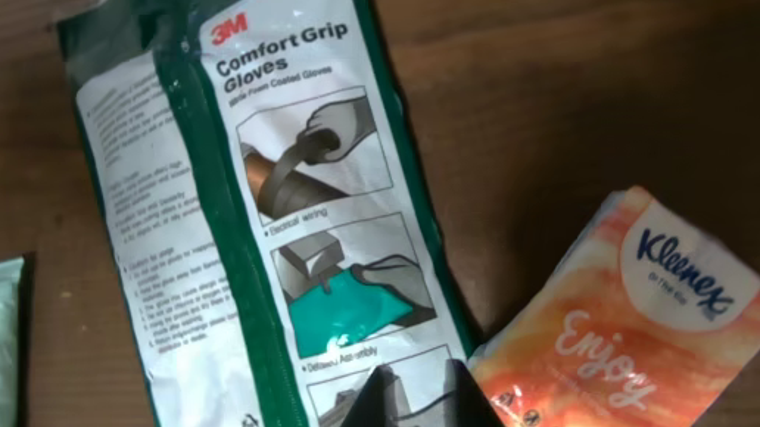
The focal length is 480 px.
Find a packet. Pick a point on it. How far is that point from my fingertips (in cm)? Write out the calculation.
Where the fingertips would meet: at (407, 406), depth ≈ 9.5 cm
Packet: at (645, 323), depth ≈ 12.2 cm
Forward = object depth - fingertip depth = 12.2 - 9.5 = 2.7 cm
Right of the fingertips ≈ 6.1 cm
Down from the fingertips ≈ -1.1 cm
Straight-line distance = √(forward² + right² + down²) = √(2.7² + 6.1² + (-1.1)²) = 6.8 cm
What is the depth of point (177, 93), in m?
0.181
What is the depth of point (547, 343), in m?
0.125
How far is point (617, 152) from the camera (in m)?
0.153
